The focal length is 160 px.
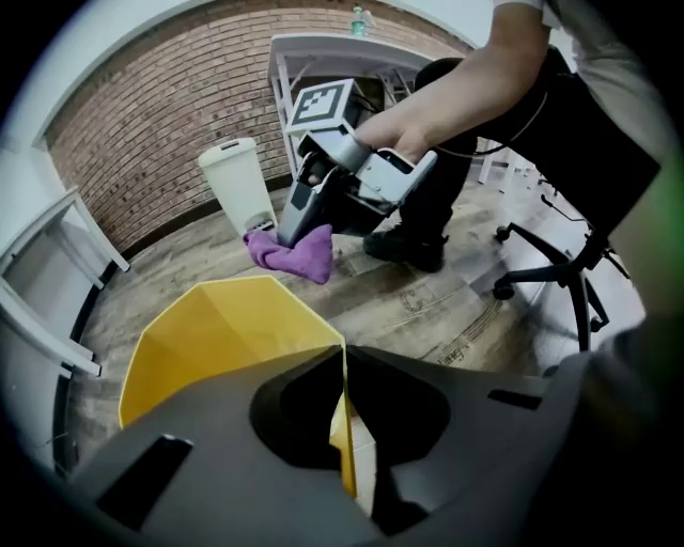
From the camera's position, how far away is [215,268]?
0.575 meters

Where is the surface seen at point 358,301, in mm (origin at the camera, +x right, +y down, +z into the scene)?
(44, 92, 444)

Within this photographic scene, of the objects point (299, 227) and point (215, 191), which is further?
point (215, 191)

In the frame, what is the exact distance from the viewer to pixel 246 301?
159 mm

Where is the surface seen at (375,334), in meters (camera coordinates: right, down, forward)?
(0.082, 0.163, 0.378)

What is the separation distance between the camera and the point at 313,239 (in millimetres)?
173

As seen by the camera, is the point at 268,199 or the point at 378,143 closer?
the point at 378,143

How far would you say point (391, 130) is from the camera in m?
0.123

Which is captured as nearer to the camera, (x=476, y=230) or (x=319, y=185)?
(x=319, y=185)

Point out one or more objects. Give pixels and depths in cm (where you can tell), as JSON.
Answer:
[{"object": "black office chair", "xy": [557, 256]}, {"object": "thin yellow wall", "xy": [345, 373]}, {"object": "cloth", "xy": [298, 252], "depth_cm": 16.9}, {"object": "bin", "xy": [215, 331], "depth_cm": 15.0}]

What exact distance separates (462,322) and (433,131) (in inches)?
17.41

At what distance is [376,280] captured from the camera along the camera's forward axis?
0.487m

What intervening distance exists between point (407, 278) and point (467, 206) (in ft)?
2.342

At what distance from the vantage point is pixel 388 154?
0.433 ft

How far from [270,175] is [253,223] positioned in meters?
0.586

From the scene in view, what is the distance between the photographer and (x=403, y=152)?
0.132 meters

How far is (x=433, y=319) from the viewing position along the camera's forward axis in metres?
0.384

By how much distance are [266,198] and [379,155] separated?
0.653 metres
